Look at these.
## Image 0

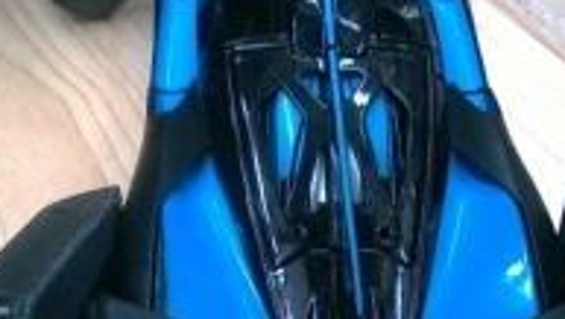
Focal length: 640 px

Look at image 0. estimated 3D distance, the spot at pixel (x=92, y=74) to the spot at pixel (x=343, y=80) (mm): 74
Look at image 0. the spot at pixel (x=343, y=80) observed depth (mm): 96
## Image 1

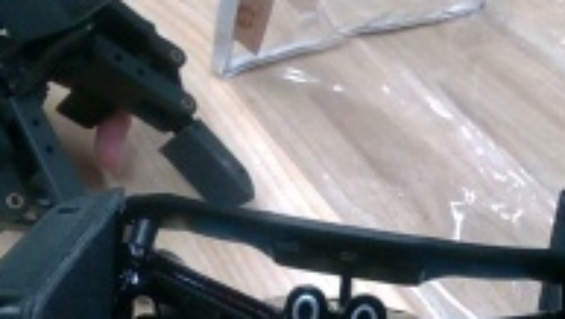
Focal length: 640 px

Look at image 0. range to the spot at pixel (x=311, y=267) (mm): 82
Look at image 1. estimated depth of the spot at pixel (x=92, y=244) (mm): 83
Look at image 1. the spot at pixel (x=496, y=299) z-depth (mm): 255
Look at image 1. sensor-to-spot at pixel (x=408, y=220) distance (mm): 285
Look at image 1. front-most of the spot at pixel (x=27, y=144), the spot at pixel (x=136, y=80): spot at pixel (x=27, y=144)
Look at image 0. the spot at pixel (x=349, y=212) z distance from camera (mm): 85
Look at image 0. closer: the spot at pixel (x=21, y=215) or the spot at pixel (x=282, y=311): spot at pixel (x=282, y=311)
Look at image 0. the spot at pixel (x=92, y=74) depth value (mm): 147
